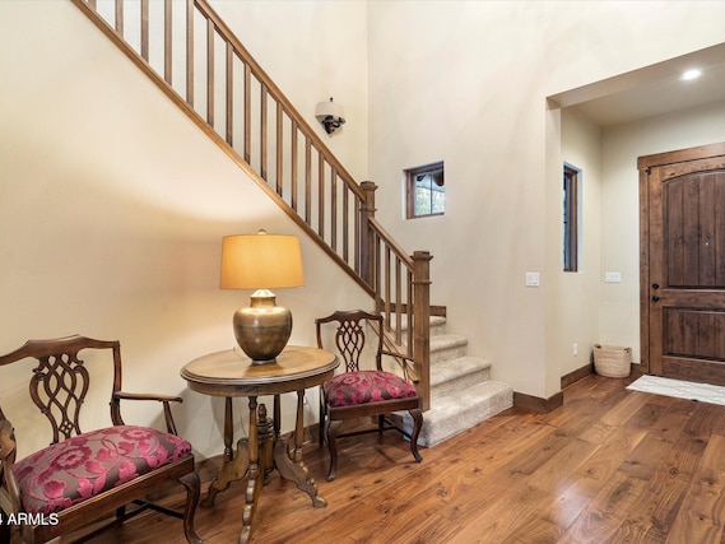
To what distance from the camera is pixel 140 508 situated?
1.78 metres

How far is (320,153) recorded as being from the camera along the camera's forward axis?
301 centimetres

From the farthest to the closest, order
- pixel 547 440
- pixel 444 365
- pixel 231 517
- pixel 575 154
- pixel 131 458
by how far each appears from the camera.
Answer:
pixel 575 154 → pixel 444 365 → pixel 547 440 → pixel 231 517 → pixel 131 458

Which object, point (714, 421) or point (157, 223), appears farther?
point (714, 421)

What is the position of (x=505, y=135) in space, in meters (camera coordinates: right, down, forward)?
(1.29, -1.23, 3.54)

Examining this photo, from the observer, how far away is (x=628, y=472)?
2.33 meters

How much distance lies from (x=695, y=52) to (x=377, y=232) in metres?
2.43

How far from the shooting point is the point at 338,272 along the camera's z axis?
3078mm

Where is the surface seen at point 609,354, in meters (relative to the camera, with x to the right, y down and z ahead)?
(2.82, 0.94, 4.42)

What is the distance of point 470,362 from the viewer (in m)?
3.62

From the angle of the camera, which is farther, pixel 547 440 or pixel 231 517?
pixel 547 440

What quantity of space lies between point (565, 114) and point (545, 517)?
12.9 ft

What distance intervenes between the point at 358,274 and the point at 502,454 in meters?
1.68

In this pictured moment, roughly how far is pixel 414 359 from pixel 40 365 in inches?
80.4

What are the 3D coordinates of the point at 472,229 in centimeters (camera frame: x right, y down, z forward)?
(107, -41, 382)

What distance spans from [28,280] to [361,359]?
6.95 ft

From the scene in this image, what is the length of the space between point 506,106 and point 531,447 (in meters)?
2.84

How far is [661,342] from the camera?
14.4 feet

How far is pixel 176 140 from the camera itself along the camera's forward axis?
2.30 metres

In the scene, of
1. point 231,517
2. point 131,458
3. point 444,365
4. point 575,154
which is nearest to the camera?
point 131,458

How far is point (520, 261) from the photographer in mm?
3462

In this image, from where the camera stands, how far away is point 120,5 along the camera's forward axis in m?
2.12

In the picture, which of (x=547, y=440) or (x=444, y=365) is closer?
(x=547, y=440)
